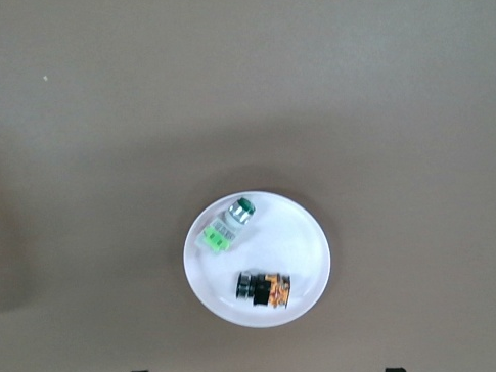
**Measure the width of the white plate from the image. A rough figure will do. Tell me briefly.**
roughly 19cm

